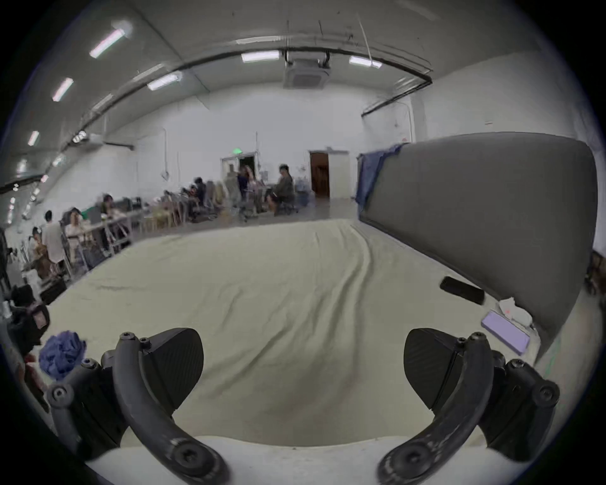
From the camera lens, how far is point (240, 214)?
165.10 inches

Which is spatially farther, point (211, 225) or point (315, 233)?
point (211, 225)

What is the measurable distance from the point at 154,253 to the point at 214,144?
23.036ft

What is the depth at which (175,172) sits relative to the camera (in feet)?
19.804

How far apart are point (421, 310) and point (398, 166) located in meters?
0.729

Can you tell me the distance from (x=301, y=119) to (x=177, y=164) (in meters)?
5.538

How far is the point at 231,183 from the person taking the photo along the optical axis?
3.710 m

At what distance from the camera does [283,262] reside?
28.32 inches

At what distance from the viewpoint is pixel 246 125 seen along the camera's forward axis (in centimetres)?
593.9

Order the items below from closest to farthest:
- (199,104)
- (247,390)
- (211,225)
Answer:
1. (247,390)
2. (211,225)
3. (199,104)

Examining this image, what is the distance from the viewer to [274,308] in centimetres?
45.1

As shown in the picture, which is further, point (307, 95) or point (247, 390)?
point (307, 95)

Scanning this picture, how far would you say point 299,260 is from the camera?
28.52 inches

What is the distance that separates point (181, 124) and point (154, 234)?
519.9cm

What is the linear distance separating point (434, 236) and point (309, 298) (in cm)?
57.6

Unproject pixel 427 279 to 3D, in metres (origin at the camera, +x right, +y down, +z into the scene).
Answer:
(0.424, 0.124, 0.506)

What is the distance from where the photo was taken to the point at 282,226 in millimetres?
1298

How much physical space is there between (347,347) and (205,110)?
8.716 m

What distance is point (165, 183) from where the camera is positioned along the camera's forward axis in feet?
19.976

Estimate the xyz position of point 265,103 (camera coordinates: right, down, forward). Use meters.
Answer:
(-1.512, -5.608, 5.722)

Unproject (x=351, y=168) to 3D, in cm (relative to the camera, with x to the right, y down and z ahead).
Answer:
(206.2, -312.9, 702.7)

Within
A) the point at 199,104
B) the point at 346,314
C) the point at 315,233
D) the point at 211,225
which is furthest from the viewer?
the point at 199,104

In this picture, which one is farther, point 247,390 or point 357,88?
point 357,88
